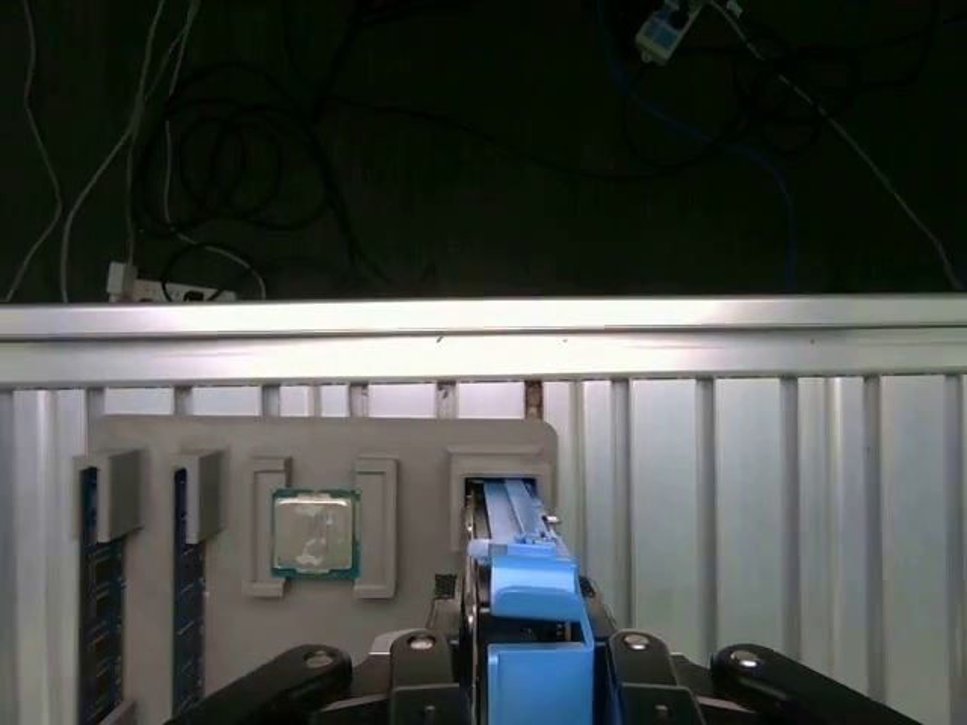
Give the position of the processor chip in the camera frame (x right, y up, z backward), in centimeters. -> -7.1, -6.8, -25.1
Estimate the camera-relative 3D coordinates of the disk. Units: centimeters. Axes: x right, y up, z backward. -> 0.8, -4.5, -11.8
